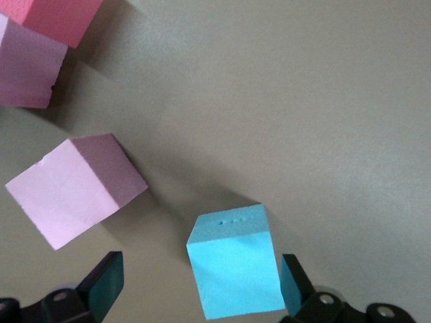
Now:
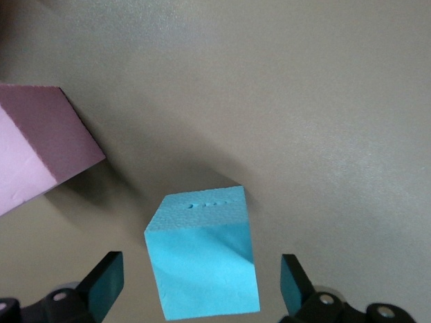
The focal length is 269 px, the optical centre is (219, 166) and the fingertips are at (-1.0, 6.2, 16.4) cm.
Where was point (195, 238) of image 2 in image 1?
[227, 248]
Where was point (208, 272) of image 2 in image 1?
[239, 275]
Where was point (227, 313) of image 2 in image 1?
[257, 311]
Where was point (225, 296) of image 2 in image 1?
[254, 295]
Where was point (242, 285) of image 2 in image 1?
[268, 285]
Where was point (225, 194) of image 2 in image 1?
[249, 211]
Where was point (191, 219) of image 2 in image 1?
[223, 232]
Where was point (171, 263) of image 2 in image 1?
[209, 269]
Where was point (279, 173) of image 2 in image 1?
[293, 191]
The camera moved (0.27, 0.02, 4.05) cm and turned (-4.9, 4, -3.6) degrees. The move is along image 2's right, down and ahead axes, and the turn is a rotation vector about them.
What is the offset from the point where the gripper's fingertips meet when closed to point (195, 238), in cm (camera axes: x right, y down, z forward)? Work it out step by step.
Match in image 1: (227, 248)
Lens distortion: small
Without the rotation = (227, 248) rotated by (4.9, -4, 3.6) degrees = (204, 223)
Parallax in y = 223 - 238 = -15 px
Pixels from centre = 223 - 166 = 57 px
Depth = (focal length × move down - pixels from centre × move ahead) / parallax = (269 × 0.02 - 57 × 4.05) / (-15) = (5.38 - 230.85) / (-15) = -225.47 / (-15) = 15.0 cm
Right of the camera = (x - centre x) × depth / focal length = (195 - 219) × 15.0 / 269 = -1.3 cm
Down from the camera = (y - centre y) × depth / focal length = (238 - 166) × 15.0 / 269 = 4.0 cm
From the fingertips = (right, down, depth) - fingertips = (-1.3, 4.0, 15.0) - (-1.0, 6.2, 16.4) = (-0.3, -2.2, -1.4) cm
If I closed now, would that point be between the fingertips? no
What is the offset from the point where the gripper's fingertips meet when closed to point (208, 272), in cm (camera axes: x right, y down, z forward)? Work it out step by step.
Match in image 1: (239, 275)
Lens distortion: small
Without the rotation = (239, 275) rotated by (4.9, -4, 3.6) degrees = (214, 249)
Parallax in y = 249 - 272 = -23 px
Pixels from centre = 249 - 166 = 83 px
Depth = (focal length × move down - pixels from centre × move ahead) / parallax = (269 × 0.02 - 83 × 4.05) / (-23) = (5.38 - 336.15) / (-23) = -330.77 / (-23) = 14.4 cm
Right of the camera = (x - centre x) × depth / focal length = (208 - 219) × 14.4 / 269 = -0.6 cm
Down from the camera = (y - centre y) × depth / focal length = (272 - 166) × 14.4 / 269 = 5.7 cm
From the fingertips = (right, down, depth) - fingertips = (-0.6, 5.7, 14.4) - (-1.0, 6.2, 16.4) = (0.4, -0.5, -2.0) cm
If I closed now, would that point be between the fingertips? yes
